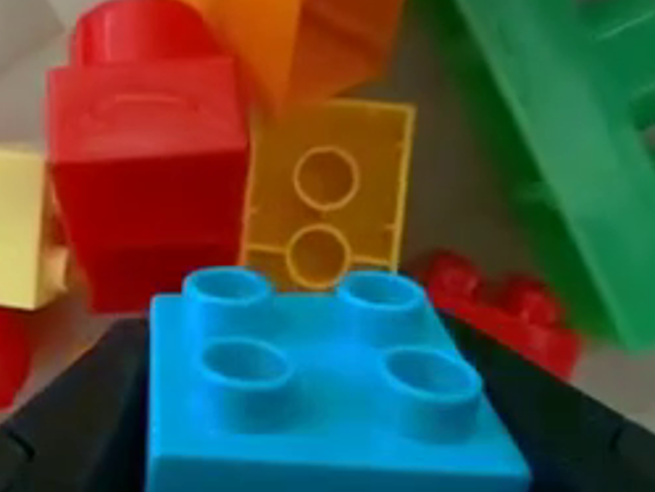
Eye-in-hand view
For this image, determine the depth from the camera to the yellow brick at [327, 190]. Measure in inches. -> 6.7 inches
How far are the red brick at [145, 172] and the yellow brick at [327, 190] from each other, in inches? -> 1.9 inches
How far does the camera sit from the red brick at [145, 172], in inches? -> 5.2 inches
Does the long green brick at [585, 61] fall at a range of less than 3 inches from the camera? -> no
